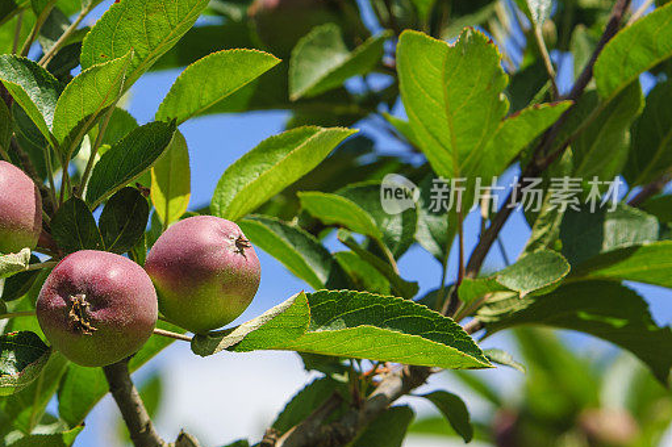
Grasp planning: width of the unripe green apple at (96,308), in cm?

About 3.5 centimeters.

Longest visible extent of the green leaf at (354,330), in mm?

About 86 millimeters.

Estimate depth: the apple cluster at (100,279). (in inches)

About 19.1 inches.

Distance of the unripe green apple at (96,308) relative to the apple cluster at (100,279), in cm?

About 0.9 centimeters.

